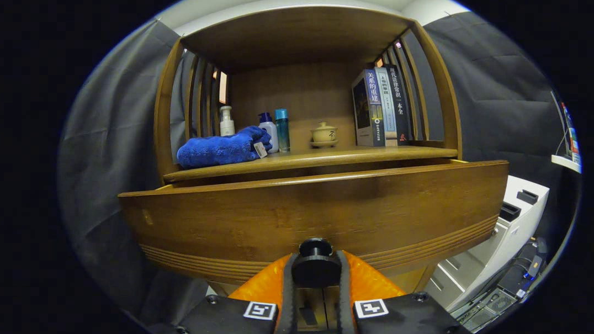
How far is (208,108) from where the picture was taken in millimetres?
448

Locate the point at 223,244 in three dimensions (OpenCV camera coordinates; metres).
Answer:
(-0.073, 0.082, 0.147)

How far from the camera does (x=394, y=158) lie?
0.242m

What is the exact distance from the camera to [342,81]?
1.849 ft

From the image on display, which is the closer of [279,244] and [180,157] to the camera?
[279,244]

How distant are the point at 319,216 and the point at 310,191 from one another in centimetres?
2.5

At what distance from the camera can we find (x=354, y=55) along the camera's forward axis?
48.9 cm

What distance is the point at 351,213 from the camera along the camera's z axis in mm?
135

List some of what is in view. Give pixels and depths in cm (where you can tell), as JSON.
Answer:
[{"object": "blue-capped bottle", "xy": [268, 131]}, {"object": "white machine", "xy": [504, 237]}, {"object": "round black drawer knob", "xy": [316, 259]}, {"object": "lidded ceramic cup", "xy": [323, 134], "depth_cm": 51.5}, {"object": "blue towel", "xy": [222, 149], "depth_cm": 29.9}, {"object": "wooden countertop", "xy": [346, 155], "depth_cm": 25.1}]

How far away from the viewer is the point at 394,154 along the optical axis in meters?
0.241

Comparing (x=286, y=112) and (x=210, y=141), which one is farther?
(x=286, y=112)

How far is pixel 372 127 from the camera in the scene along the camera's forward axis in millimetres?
413

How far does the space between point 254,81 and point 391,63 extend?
46.5 centimetres

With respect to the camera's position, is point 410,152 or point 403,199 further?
point 410,152

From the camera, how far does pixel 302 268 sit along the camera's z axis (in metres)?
0.101

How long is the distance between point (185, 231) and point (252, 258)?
77mm

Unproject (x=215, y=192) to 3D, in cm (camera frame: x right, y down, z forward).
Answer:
(-6.9, 2.3, 14.0)

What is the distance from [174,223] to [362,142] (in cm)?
51.0
